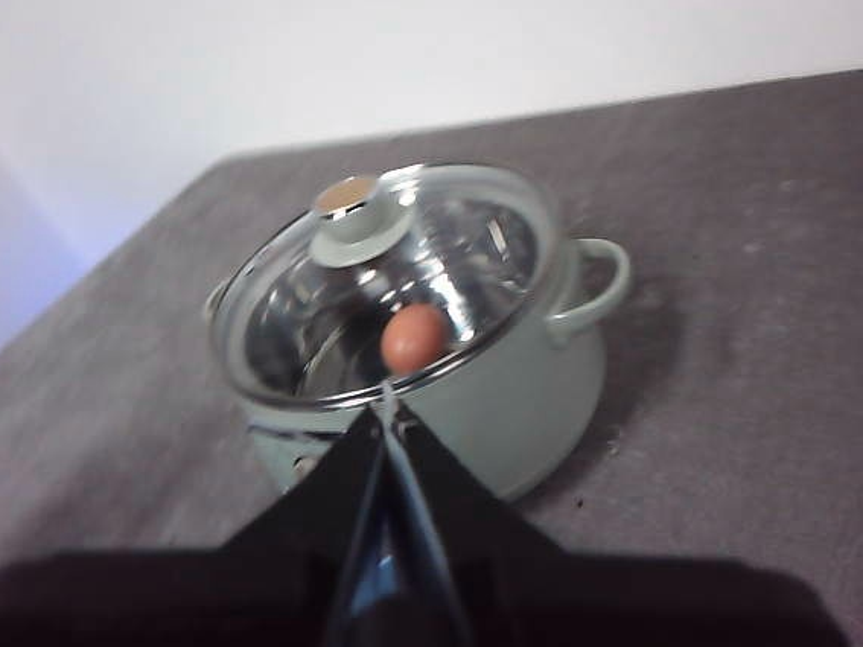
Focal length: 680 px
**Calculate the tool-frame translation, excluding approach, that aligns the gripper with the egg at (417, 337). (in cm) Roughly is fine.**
Right 2 cm and down 13 cm.

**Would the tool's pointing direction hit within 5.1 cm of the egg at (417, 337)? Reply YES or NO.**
NO.

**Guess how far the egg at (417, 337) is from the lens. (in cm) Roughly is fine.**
46 cm.

